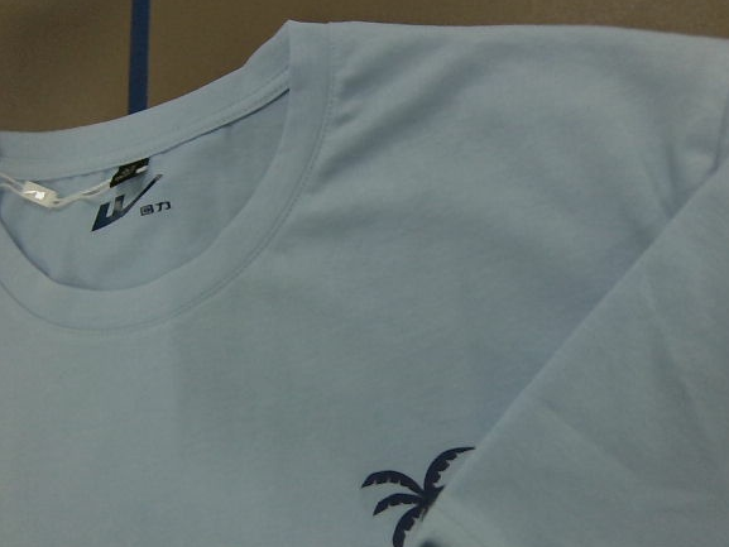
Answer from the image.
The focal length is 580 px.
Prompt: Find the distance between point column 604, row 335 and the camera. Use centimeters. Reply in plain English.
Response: Point column 604, row 335 is at a depth of 18.8 cm.

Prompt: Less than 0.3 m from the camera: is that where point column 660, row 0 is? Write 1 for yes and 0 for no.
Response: 1

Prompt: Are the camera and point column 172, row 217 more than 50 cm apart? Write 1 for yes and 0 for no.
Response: 0

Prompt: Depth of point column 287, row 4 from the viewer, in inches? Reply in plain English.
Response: The estimated depth of point column 287, row 4 from the camera is 10.0 in.

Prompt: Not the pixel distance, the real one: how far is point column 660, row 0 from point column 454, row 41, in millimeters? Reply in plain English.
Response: The real-world distance between point column 660, row 0 and point column 454, row 41 is approximately 75 mm.

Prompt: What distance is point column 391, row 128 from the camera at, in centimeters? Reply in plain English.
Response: Point column 391, row 128 sits 22.7 cm from the camera.

